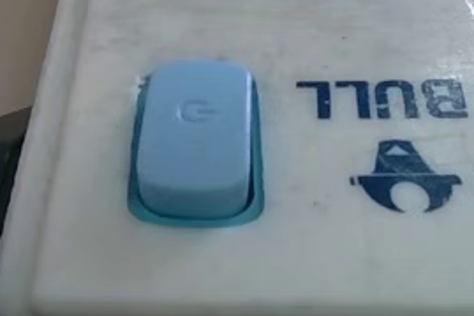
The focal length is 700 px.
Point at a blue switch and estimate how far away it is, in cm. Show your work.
Pixel: (191, 179)
Edge pixels: (138, 142), (252, 142)
Span in the image = 252 − 138 = 114 px
True span ≈ 1.1 cm
Depth = focal length × true span ÷ span in the image = 700 × 1.1 ÷ 114 = 6.8 cm
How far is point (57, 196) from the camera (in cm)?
6.6
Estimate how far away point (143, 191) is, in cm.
6.4
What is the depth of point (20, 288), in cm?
6.0
